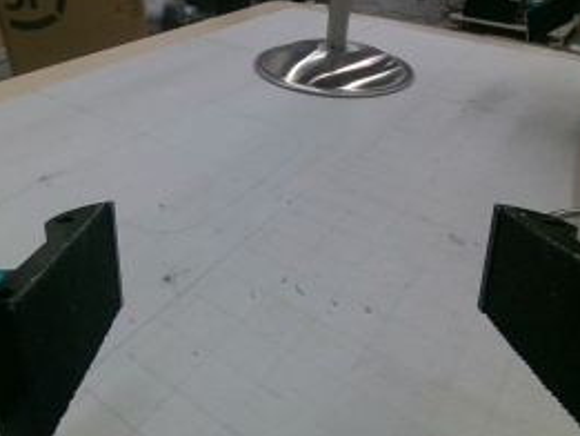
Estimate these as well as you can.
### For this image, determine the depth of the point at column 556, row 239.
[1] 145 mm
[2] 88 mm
2

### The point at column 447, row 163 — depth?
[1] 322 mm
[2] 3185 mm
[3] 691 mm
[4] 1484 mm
1

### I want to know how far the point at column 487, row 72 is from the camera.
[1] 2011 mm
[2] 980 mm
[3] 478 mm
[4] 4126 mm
3

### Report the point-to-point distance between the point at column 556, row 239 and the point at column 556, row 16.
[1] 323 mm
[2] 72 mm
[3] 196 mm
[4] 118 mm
1

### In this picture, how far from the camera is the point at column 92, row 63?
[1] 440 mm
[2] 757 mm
1

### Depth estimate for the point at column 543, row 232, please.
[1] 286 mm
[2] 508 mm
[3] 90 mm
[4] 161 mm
3

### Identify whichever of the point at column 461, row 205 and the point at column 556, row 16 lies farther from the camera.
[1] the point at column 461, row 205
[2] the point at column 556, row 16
2

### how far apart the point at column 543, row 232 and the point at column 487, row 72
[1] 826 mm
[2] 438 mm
2

